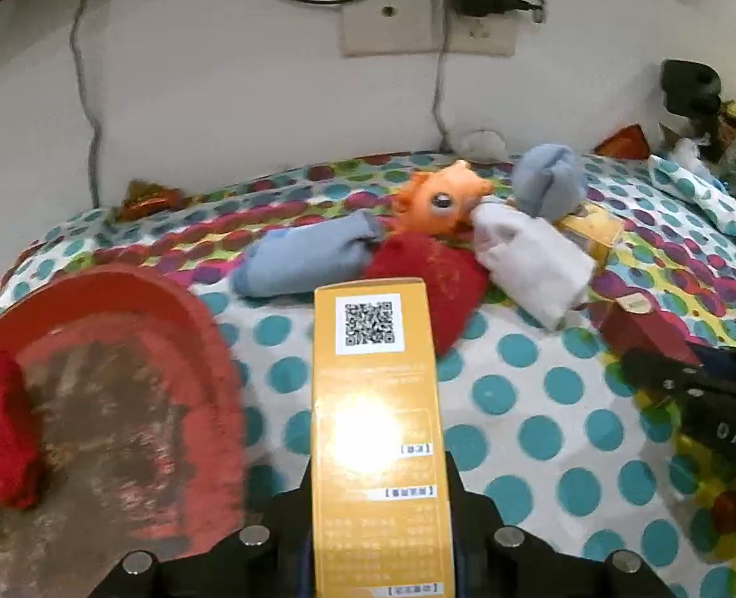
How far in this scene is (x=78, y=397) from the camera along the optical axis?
208 mm

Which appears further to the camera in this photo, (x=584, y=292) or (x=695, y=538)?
(x=584, y=292)

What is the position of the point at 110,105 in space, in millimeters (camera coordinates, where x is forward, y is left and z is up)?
(299, 255, 205)

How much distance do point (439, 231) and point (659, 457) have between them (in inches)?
7.59

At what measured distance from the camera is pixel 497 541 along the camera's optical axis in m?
0.07

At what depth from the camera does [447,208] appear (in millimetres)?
246

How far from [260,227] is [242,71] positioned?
16.0cm

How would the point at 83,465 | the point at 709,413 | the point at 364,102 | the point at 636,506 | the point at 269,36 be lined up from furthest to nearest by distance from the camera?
the point at 364,102, the point at 269,36, the point at 83,465, the point at 636,506, the point at 709,413

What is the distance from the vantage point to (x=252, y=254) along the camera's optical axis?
25.1cm

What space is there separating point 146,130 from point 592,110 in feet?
1.60

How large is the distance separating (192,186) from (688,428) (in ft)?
1.48

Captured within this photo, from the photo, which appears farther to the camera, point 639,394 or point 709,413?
point 639,394

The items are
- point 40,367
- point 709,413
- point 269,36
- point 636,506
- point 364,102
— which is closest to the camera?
point 709,413

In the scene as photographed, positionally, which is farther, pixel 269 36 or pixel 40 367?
pixel 269 36

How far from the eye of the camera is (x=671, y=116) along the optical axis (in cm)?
37.5

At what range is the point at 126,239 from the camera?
338 mm

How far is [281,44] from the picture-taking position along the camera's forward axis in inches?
11.99

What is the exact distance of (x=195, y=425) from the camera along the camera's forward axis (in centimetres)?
18.9

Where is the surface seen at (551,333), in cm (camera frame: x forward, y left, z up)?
(21.9, -11.0, -1.8)

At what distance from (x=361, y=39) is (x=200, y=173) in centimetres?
21.0

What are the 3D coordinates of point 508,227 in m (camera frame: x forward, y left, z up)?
(0.220, -0.081, 0.043)

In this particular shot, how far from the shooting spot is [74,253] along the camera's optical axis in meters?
0.30

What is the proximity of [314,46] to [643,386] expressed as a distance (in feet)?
1.21
